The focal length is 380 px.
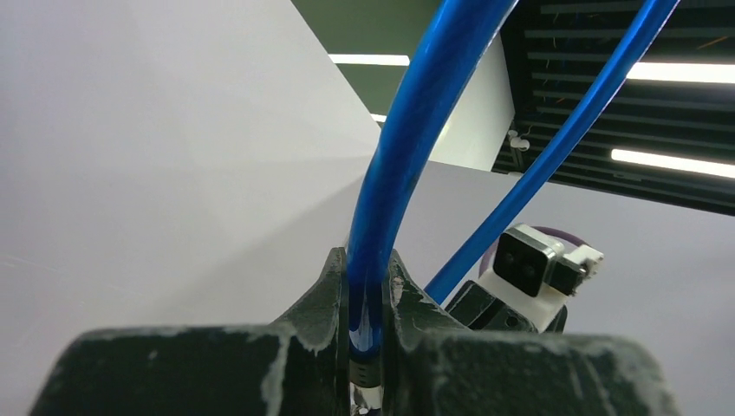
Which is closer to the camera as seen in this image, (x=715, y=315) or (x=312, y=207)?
(x=715, y=315)

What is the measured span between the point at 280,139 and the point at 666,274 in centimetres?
91.6

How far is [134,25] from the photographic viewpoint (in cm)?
61.0

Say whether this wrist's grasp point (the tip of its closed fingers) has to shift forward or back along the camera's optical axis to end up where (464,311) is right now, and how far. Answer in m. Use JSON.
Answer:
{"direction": "forward", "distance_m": 0.115}

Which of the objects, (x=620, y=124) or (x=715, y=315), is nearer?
(x=715, y=315)

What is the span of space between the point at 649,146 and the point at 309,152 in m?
2.62

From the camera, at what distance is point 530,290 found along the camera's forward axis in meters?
0.27

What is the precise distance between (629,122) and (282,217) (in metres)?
2.48

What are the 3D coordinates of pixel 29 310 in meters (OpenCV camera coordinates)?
(-0.551, 0.162, 0.593)

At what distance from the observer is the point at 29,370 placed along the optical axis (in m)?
0.61

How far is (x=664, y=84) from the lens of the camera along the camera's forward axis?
206.2 centimetres

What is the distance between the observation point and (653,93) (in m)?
2.14

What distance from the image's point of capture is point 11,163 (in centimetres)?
53.6

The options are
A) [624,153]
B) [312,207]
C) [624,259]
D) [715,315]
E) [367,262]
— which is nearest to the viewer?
[367,262]

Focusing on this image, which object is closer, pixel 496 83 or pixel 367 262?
pixel 367 262

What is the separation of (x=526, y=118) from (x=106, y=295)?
2.73 metres

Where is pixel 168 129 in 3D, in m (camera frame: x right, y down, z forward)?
(-0.381, -0.149, 0.693)

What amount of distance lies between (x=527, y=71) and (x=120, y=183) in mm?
2386

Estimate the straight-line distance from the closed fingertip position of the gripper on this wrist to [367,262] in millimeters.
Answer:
46

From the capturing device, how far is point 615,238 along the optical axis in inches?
34.38

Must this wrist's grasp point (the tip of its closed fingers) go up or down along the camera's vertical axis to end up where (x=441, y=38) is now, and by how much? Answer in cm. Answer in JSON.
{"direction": "up", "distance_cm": 5.1}

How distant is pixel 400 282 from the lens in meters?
0.10

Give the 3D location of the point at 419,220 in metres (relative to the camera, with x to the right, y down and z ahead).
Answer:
(0.134, 0.033, 1.095)

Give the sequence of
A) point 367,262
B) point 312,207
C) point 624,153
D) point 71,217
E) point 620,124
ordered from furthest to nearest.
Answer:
1. point 624,153
2. point 620,124
3. point 312,207
4. point 71,217
5. point 367,262

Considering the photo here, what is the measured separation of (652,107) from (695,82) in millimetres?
381

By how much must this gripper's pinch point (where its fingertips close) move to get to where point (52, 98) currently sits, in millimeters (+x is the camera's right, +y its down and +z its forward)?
(-476, -184, 403)

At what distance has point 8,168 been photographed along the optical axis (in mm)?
534
